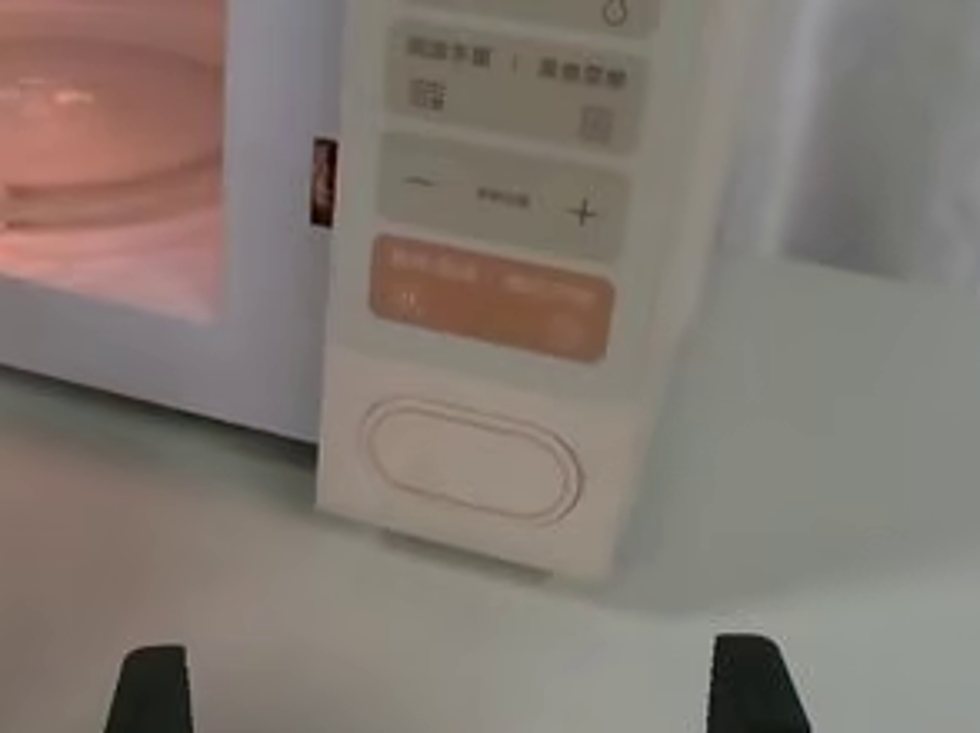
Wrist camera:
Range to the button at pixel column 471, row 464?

13.1 in

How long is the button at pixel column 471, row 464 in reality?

2.3 in

